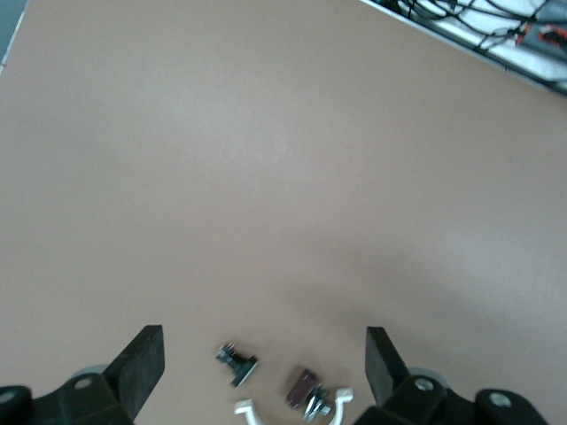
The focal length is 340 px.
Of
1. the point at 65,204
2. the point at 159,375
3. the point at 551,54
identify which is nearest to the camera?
the point at 159,375

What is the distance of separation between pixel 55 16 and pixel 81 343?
57.5 centimetres

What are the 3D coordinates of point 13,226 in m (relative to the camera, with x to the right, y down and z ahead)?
(-0.492, 0.018, 0.614)

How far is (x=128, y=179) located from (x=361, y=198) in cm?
39.9

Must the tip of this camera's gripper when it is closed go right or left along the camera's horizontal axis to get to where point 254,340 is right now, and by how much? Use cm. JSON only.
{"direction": "left", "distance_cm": 4.4}

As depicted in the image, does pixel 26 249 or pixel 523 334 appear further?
pixel 26 249

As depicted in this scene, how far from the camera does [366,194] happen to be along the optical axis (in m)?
0.563

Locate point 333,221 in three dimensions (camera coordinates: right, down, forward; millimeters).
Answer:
(78, 9, 570)

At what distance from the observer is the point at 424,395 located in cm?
10.0

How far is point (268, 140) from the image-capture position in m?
0.570

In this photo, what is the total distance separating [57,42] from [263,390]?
0.702 metres

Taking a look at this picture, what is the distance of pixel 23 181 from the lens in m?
0.608

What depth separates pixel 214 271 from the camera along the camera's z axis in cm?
59.0

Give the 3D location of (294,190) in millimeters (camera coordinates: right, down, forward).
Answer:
(14, -42, 572)

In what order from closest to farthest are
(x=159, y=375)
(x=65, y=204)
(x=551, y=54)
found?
(x=159, y=375)
(x=551, y=54)
(x=65, y=204)

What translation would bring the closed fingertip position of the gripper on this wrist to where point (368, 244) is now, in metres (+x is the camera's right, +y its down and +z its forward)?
(0.145, -0.015, 0.403)

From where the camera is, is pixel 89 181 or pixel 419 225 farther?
pixel 89 181

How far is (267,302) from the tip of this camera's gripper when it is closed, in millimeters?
431

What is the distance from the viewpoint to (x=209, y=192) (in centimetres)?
58.3

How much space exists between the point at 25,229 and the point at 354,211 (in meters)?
0.586

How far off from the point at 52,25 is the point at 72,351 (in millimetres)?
577

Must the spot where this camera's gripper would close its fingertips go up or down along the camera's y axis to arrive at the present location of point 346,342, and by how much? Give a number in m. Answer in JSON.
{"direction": "down", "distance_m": 0.151}

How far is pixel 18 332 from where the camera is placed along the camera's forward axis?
625mm

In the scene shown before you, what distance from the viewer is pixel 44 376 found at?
0.626 meters

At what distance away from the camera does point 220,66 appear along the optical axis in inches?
22.43

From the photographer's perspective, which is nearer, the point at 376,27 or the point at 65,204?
the point at 376,27

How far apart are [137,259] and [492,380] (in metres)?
0.634
